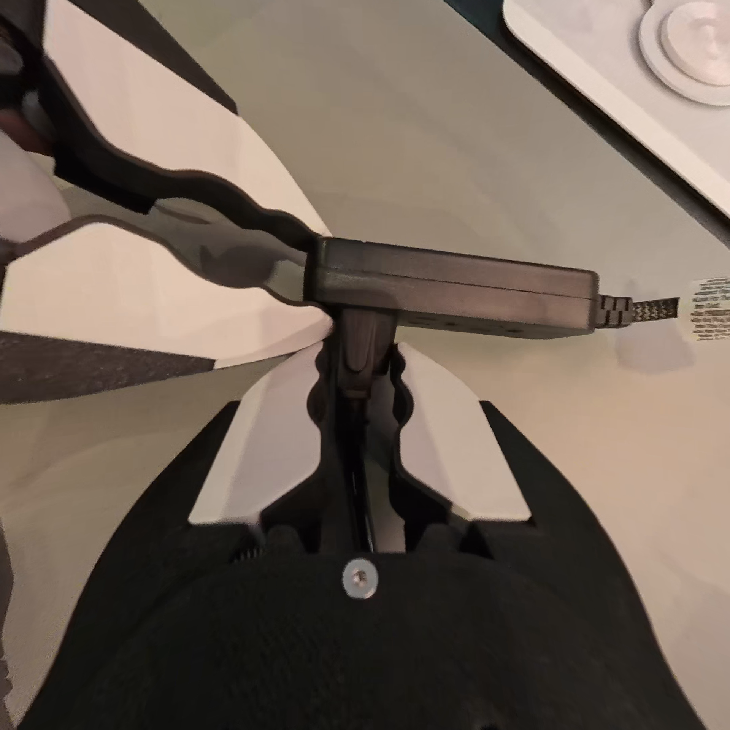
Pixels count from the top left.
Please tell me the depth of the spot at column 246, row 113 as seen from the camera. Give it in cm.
17.0

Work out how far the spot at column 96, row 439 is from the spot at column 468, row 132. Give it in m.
0.247

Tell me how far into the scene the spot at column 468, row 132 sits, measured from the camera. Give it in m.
0.178

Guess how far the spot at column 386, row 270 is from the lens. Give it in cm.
11.1

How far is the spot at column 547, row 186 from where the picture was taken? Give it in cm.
17.5

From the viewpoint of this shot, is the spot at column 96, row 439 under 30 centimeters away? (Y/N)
Y.

